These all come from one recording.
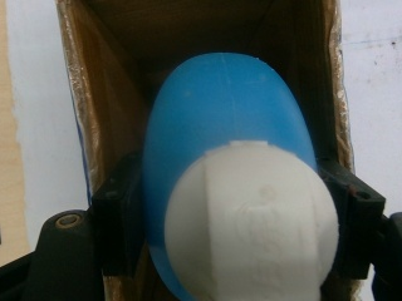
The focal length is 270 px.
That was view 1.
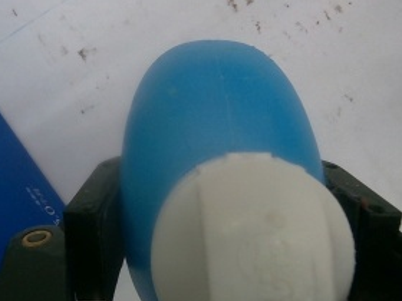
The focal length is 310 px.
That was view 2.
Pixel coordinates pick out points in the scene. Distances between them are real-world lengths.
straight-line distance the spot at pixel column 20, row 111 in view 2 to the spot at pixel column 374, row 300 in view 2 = 24 centimetres
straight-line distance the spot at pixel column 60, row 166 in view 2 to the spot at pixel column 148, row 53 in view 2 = 11 centimetres
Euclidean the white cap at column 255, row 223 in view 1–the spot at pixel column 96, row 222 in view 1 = 4 centimetres
